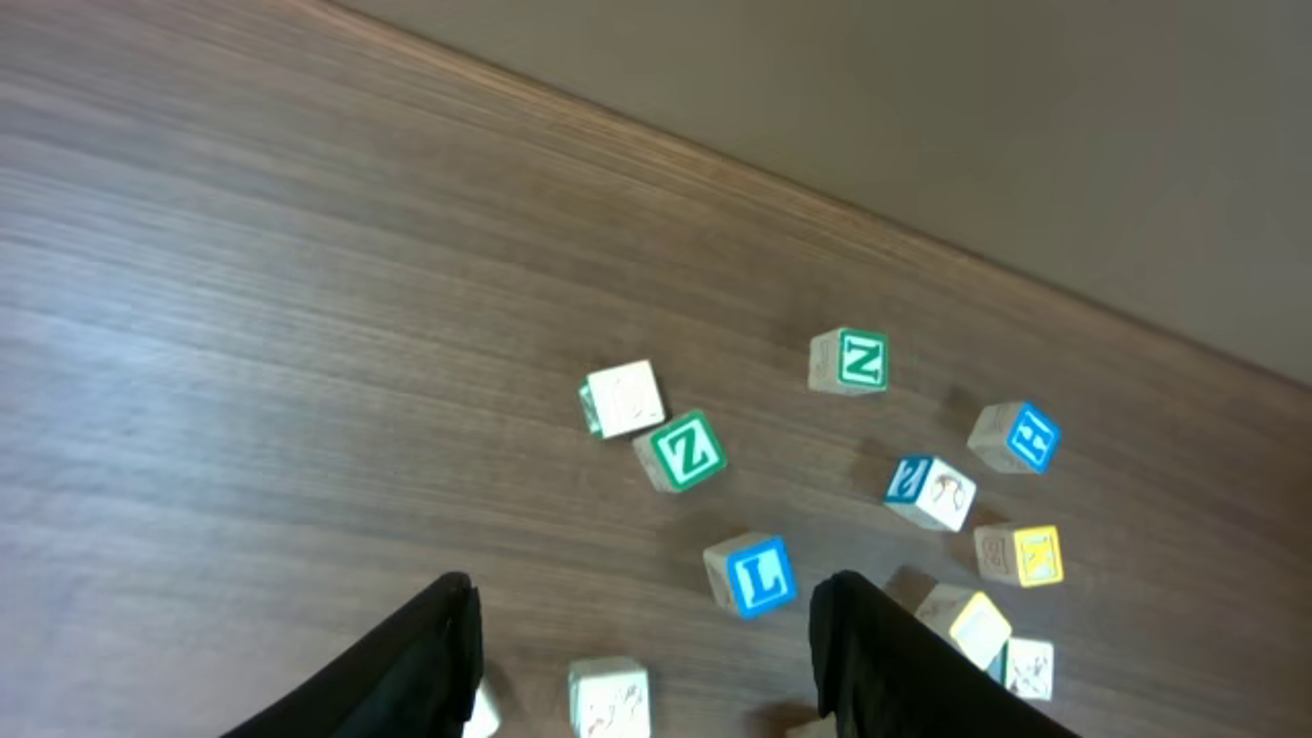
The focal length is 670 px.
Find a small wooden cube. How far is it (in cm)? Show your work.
Location: (849, 351)
Edges: (810, 361), (888, 361)
Apparent size = 888 - 810 = 78 px
Physical size ≈ 4.0 cm
Depth = focal length × physical size / apparent size = 670 × 4.0 / 78 = 34.4 cm
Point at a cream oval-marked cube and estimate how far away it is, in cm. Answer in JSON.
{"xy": [958, 613], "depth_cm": 34.2}
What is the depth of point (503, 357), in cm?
32.7
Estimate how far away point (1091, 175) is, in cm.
31.7
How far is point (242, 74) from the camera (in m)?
0.315
